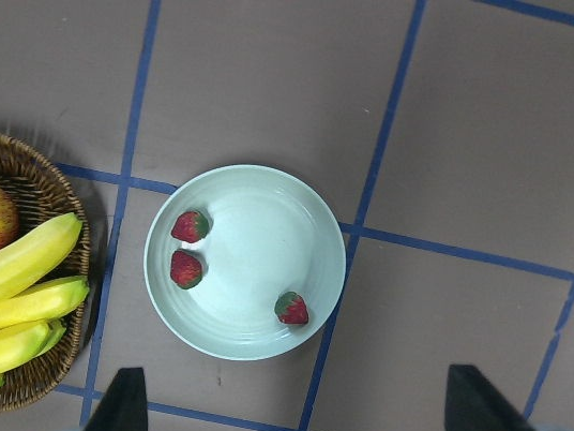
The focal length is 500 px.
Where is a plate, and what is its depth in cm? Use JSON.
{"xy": [273, 241], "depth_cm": 50.8}
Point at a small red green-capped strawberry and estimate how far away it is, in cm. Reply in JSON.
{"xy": [289, 308], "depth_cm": 49.5}
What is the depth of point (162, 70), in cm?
47.6
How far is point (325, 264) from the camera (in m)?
0.50
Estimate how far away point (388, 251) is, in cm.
51.4
